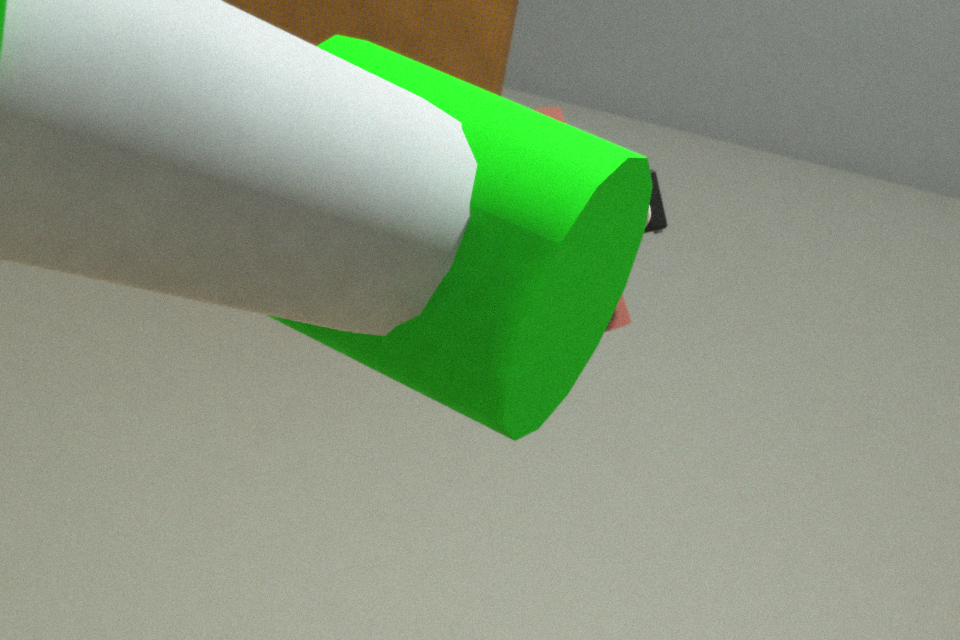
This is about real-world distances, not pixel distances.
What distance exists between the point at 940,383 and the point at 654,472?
2.085ft

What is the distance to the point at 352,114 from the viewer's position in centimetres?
29.9

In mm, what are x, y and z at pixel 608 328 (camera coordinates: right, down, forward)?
(59, 4, 622)

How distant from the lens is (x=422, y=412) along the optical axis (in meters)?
2.142

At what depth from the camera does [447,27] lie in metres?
2.088

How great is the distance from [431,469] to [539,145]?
1.720 metres

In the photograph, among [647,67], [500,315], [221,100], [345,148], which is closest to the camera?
[221,100]

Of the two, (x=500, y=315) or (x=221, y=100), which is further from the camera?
(x=500, y=315)

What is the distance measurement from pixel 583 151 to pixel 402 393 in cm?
183.3

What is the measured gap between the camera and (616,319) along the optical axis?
2.056 feet

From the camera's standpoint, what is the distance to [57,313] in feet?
7.194

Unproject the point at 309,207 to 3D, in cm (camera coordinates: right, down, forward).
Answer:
(-3.6, -2.4, 28.9)

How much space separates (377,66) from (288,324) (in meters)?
0.078

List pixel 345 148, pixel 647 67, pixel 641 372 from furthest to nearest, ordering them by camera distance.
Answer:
pixel 647 67
pixel 641 372
pixel 345 148

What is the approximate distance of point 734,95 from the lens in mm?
2925

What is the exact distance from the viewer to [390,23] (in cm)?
211.8

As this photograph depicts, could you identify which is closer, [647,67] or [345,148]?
[345,148]

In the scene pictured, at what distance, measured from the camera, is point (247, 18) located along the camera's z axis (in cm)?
28.8

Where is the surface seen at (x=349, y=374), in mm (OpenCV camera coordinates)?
(-210, 88, 2186)

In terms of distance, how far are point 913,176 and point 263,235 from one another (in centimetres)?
285.3

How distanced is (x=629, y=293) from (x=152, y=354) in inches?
34.08

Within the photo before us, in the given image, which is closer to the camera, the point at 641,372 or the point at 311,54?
the point at 311,54

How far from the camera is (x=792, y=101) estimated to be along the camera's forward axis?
2.904 meters
